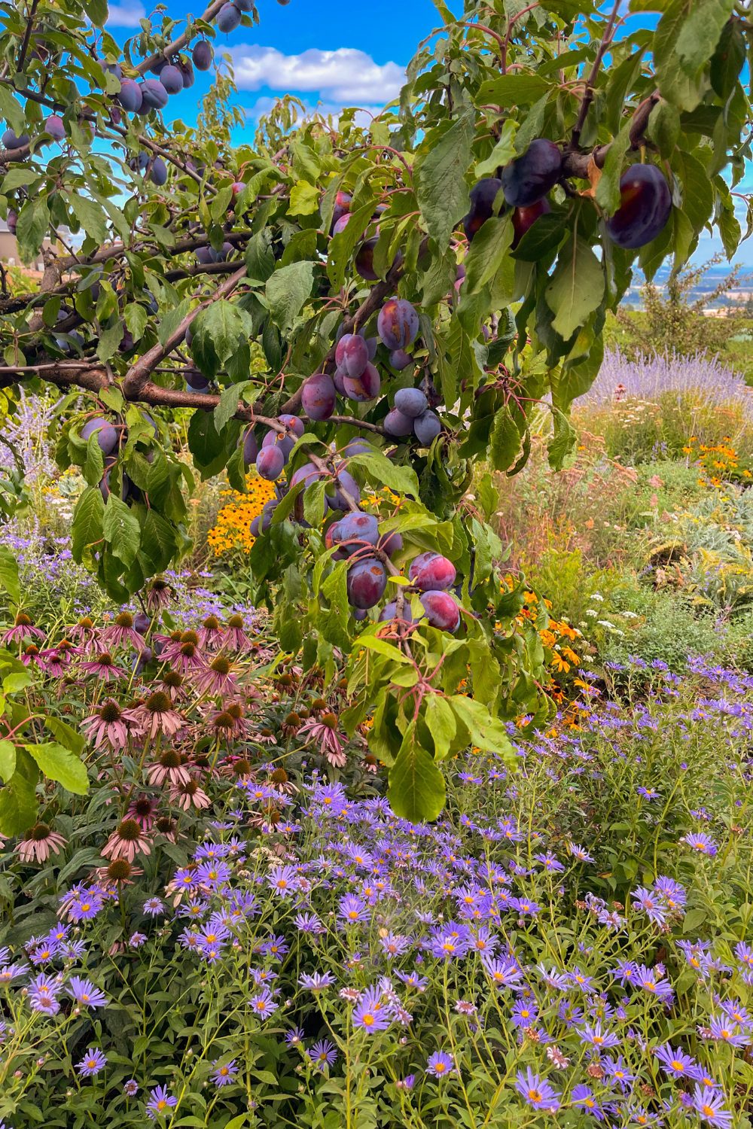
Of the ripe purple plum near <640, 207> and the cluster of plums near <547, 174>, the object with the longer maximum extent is the cluster of plums.
